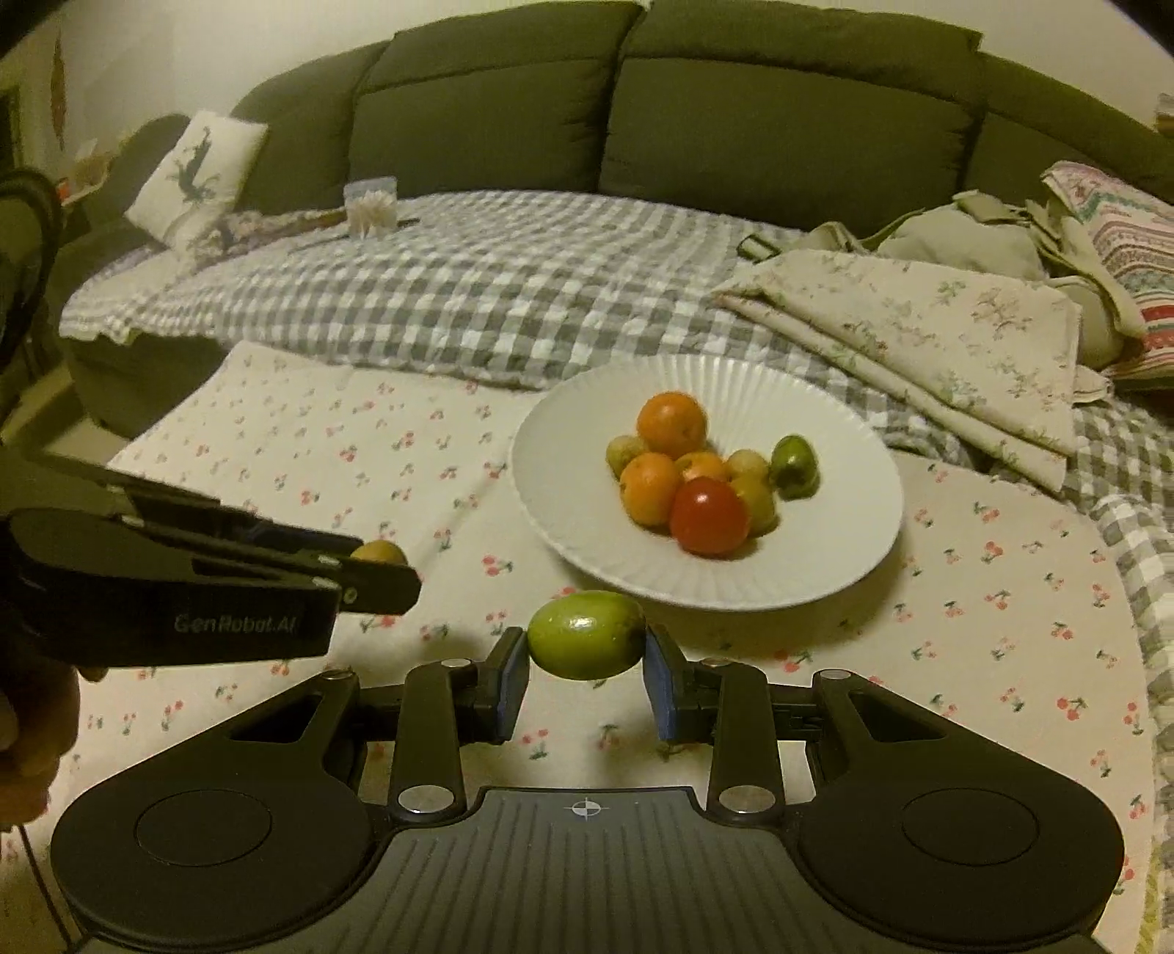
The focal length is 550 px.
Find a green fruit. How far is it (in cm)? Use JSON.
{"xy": [585, 635], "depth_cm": 13.1}
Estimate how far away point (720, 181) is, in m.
0.690
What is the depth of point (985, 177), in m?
0.531
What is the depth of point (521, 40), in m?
0.726
